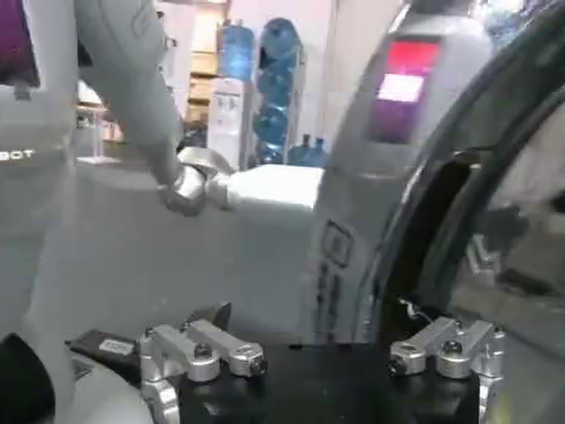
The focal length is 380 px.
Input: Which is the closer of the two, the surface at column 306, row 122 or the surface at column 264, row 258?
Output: The surface at column 264, row 258
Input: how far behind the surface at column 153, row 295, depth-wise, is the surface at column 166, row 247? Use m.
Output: 0.42m
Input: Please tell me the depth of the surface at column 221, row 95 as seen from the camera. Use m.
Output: 3.12m
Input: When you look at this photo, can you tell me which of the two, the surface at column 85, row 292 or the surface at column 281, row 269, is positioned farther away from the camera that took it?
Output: The surface at column 281, row 269
